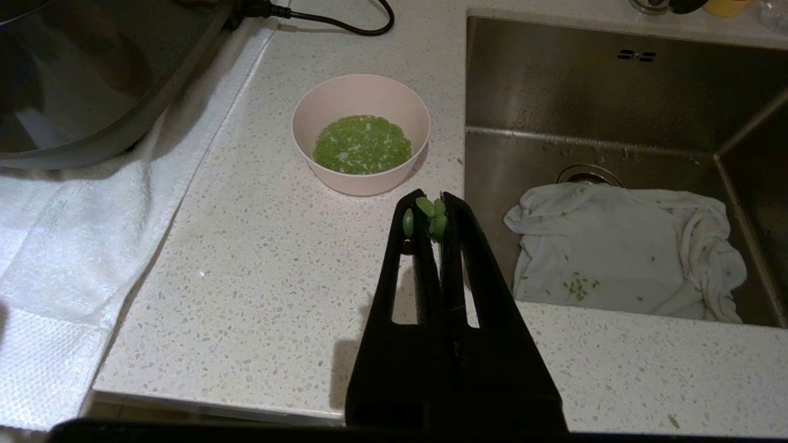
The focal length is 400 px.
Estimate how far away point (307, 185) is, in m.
0.366
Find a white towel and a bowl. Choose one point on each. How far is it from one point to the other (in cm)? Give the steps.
White towel: at (628, 251), depth ≈ 58.5 cm
Bowl: at (354, 94), depth ≈ 38.6 cm
Difference across the image ≈ 42.2 cm
Depth difference = 58.5 - 38.6 = 19.9 cm
Total distance = √(difference across the image² + depth difference²) = √(42.2² + 19.9²) = 46.7 cm
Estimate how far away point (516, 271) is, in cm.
57.7
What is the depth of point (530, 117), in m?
0.652
